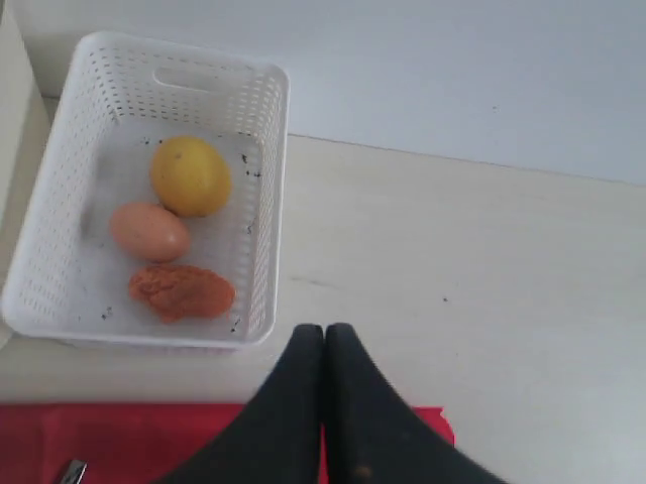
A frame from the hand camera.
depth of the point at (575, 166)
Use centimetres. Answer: 48.6cm
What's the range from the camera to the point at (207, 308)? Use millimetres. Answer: 350mm
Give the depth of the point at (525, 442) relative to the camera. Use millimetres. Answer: 384mm
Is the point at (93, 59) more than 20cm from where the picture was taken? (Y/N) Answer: Y
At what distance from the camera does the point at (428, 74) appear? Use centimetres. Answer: 37.5cm
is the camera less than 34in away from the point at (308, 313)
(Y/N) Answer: Y
